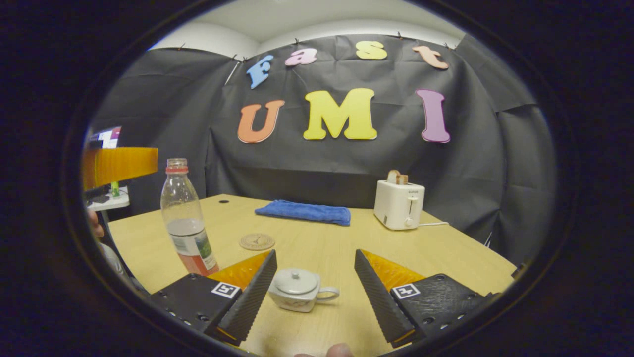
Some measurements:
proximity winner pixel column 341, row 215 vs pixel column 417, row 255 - Pixel column 417, row 255.
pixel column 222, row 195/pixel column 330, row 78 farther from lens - Pixel column 222, row 195.
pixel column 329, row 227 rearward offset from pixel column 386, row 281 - 42 cm.
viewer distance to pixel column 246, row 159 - 85 cm.
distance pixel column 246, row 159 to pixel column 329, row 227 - 66 cm.
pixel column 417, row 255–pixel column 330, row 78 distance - 99 cm.
